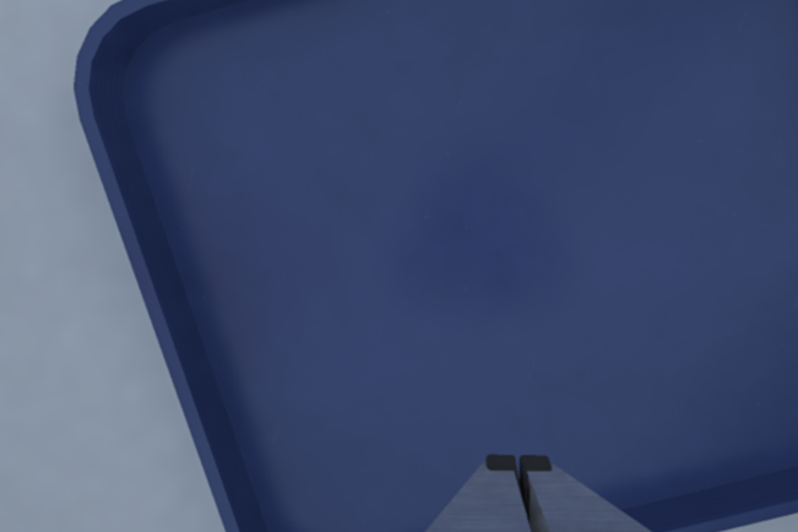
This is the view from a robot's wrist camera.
**how far away is the tray at (528,234) from the camera in this shot
1: 0.467 m
2: 0.107 m
3: 0.051 m
4: 0.223 m**
4

**Required end-effector translation to the point at (672,261)?
1: 0.068 m left, then 0.041 m up, then 0.103 m forward
2: 0.068 m right, then 0.041 m up, then 0.103 m forward
3: 0.068 m left, then 0.041 m down, then 0.103 m forward
4: 0.068 m right, then 0.041 m down, then 0.103 m forward**
2

**Quick one: in the hand's frame, is the tray at (528,234) up or down from the tool line, and how far?
1: 0.051 m down
2: 0.051 m up**
2

**How far to go forward till I'm level with the point at (64,378)?
1: 0.151 m
2: 0.106 m**
2

**Suppose you drive the end effector forward by 0.067 m. Would you still come up short of the point at (733,378)?
1: No
2: Yes**
2

**From the wrist camera view, is the tray at (528,234) on the gripper's left side?
1: Yes
2: No**
2

**Determine whether the point at (64,378) is positioned to the right of the gripper in the frame.
1: No
2: Yes**
1

**What's the left-right separation from the fingertips to the point at (733,378)?
1: 0.095 m left
2: 0.095 m right**
2

